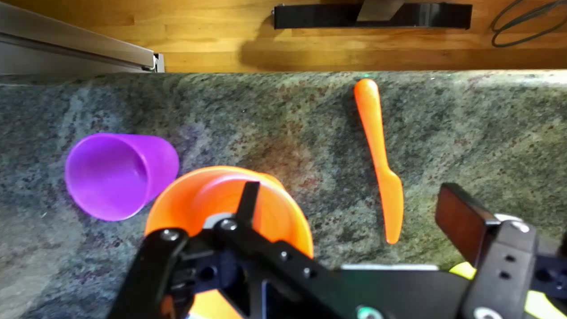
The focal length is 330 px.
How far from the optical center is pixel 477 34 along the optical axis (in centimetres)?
112.7

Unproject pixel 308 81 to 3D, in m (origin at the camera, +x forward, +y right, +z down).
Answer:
(0.333, 0.026, -0.079)

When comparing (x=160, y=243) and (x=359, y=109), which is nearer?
(x=160, y=243)

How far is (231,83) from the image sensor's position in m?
0.34

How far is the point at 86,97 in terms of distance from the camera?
36.0 cm

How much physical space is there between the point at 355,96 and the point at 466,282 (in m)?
0.26

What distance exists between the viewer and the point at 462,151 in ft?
1.07

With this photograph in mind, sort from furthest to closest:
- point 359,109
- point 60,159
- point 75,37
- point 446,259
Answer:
point 75,37 > point 60,159 > point 446,259 > point 359,109

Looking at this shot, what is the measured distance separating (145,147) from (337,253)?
0.23 metres

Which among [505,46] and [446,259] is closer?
[446,259]

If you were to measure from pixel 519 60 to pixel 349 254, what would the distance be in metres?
1.16

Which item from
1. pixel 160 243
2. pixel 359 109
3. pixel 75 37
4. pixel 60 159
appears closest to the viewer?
pixel 160 243

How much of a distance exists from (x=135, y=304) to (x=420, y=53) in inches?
49.83

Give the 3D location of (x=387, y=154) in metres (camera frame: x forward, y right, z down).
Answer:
(0.334, 0.106, -0.005)

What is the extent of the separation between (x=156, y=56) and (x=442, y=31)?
1.03 meters

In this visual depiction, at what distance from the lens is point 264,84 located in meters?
0.34

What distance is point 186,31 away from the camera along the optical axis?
4.030 ft

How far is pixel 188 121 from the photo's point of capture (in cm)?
35.2

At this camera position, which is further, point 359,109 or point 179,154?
point 179,154

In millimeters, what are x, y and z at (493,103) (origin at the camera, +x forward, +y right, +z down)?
(315, 203, -54)

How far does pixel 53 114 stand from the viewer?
36.8 cm

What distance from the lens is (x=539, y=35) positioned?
1.11 meters

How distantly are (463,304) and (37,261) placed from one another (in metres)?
0.48
